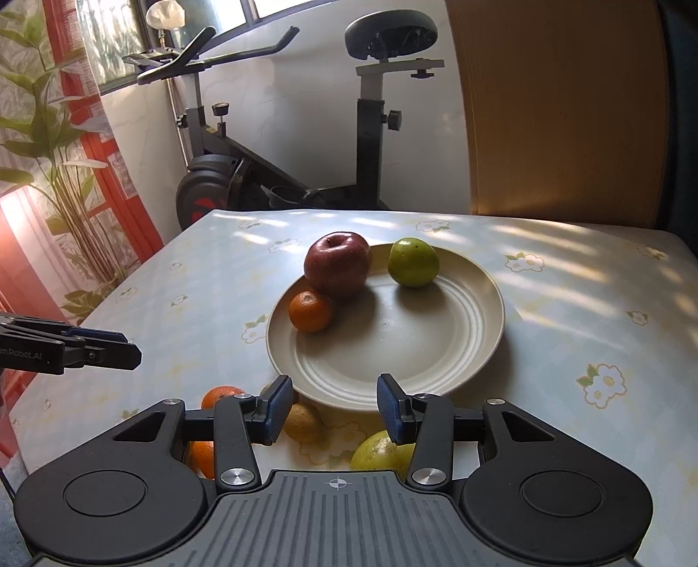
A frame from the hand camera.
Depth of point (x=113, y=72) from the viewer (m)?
0.906 metres.
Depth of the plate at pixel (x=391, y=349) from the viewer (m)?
0.257 metres.
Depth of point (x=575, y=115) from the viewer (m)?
0.277 metres.
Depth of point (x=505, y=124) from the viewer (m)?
0.336 metres.
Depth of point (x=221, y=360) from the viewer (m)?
0.298 metres.
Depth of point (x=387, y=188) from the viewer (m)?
1.096 metres.
